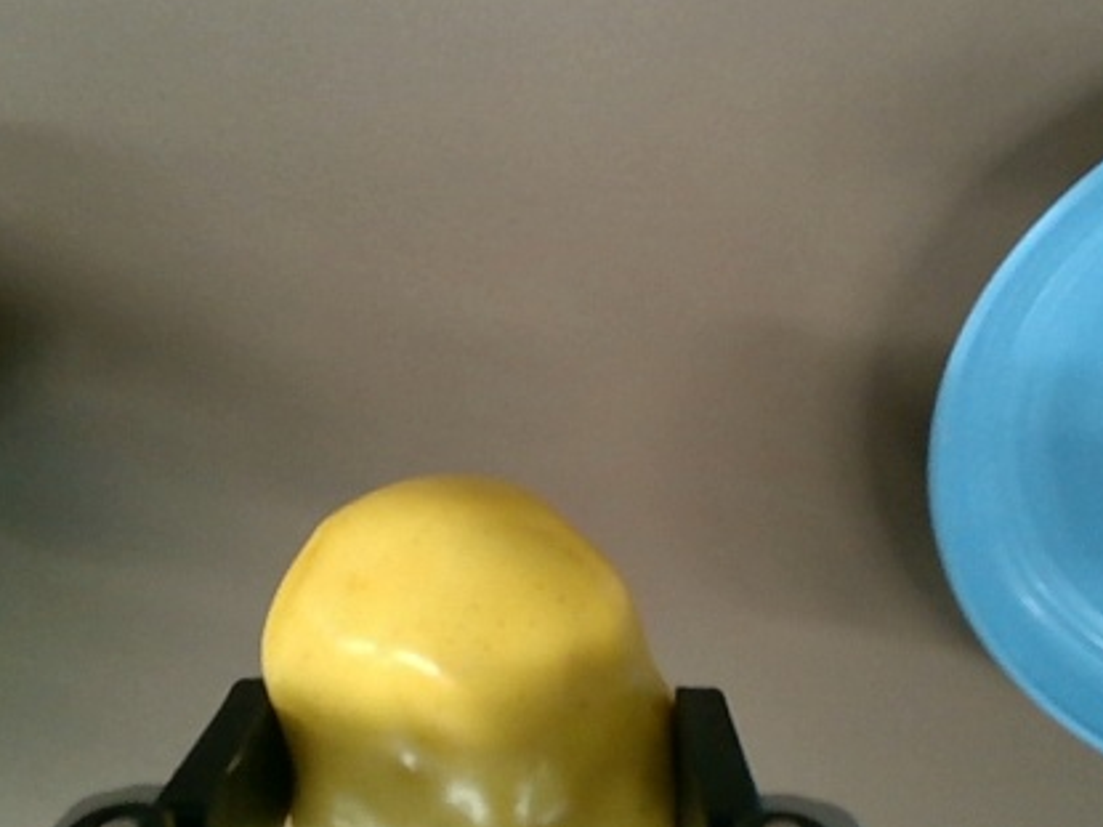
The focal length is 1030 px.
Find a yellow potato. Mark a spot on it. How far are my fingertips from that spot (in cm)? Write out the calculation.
Where the fingertips would meet: at (486, 735), depth ≈ 16.4 cm
Yellow potato: at (469, 690), depth ≈ 13.2 cm
Forward = object depth − fingertip depth = 13.2 − 16.4 = -3.2 cm
Right of the fingertips ≈ 0.0 cm
Down from the fingertips ≈ -1.7 cm
Straight-line distance = √(forward² + right² + down²) = √((-3.2)² + 0.0² + (-1.7)²) = 3.6 cm
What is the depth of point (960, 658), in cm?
30.7
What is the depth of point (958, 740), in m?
0.319
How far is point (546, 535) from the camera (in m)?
0.147
